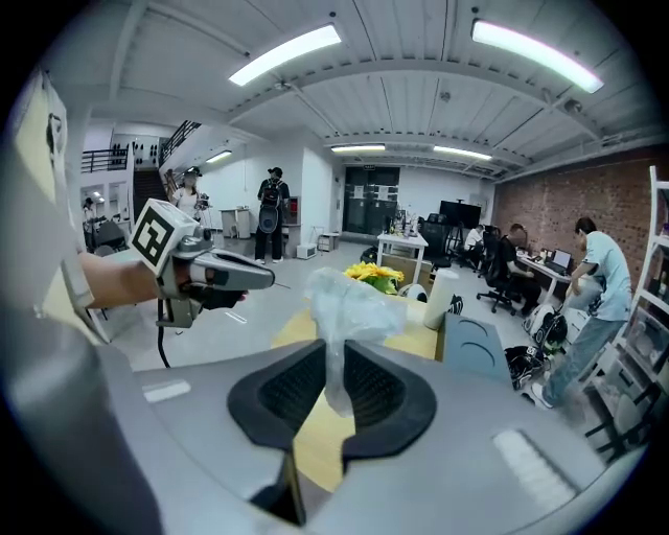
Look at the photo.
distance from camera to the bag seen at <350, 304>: 11.4 cm.
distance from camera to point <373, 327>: 10.8 cm.
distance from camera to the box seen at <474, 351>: 24.2 cm.
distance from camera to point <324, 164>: 382.2 cm.
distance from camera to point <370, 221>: 515.6 cm.
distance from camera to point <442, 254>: 238.3 cm.
